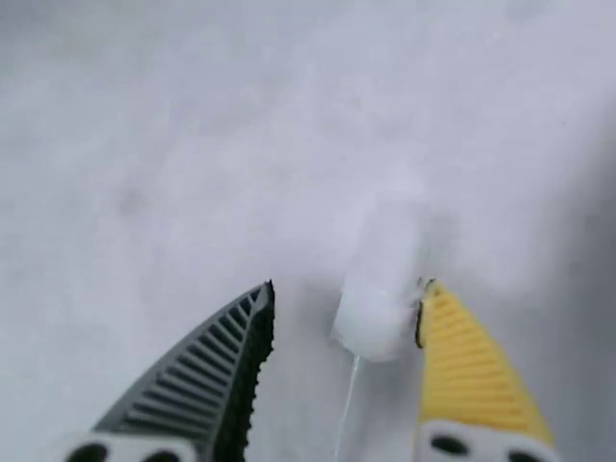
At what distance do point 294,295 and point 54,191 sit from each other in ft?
0.272

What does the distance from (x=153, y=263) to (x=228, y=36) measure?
0.074m

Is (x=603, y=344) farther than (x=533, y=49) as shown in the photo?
Yes

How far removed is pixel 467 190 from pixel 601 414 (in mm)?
106

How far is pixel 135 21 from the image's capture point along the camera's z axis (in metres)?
0.118

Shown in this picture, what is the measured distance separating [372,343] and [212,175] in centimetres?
7.0

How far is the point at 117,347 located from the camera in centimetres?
15.6

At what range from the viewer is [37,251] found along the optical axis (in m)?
0.144

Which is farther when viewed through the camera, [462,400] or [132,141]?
[132,141]

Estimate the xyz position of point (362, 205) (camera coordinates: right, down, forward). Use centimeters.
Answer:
(1.6, -0.8, 13.4)

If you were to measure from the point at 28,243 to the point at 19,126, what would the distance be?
0.039 m

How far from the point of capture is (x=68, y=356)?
0.519 feet

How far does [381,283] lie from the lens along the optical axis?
13.0cm

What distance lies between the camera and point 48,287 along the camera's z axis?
14.8 centimetres

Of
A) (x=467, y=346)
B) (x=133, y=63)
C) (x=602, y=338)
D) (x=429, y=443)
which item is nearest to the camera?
(x=429, y=443)

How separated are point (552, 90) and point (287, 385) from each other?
128 mm

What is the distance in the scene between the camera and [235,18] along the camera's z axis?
0.117 metres

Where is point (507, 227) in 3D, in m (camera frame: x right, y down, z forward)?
(0.062, -0.001, 0.136)

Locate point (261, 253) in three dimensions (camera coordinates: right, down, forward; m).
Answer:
(-0.016, 0.007, 0.141)

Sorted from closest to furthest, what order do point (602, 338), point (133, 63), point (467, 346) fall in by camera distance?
point (467, 346) < point (133, 63) < point (602, 338)

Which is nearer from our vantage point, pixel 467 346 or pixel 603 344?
pixel 467 346

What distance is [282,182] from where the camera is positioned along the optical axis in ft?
0.435

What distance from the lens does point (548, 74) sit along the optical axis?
12.1 centimetres
